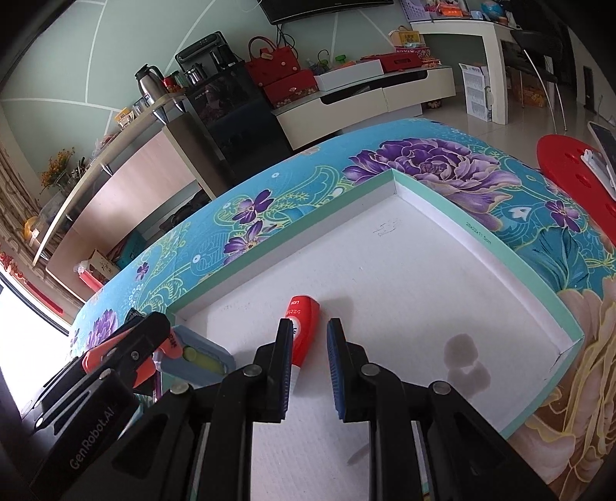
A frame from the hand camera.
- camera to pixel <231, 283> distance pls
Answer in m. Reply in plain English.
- In this image, the depth of pixel <231, 283> is roughly 0.237 m.
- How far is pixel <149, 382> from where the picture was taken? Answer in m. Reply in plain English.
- In this image, the depth of pixel <149, 382> is roughly 0.185 m.
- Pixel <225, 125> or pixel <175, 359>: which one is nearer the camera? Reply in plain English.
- Of pixel <225, 125> and pixel <175, 359>, the lower depth value goes to pixel <175, 359>.
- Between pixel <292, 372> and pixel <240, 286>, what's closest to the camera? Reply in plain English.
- Out of pixel <292, 372> and pixel <240, 286>, closest to the camera is pixel <292, 372>.
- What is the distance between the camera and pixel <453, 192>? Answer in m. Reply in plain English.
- The distance from the camera to pixel <453, 192> is 0.202 m.
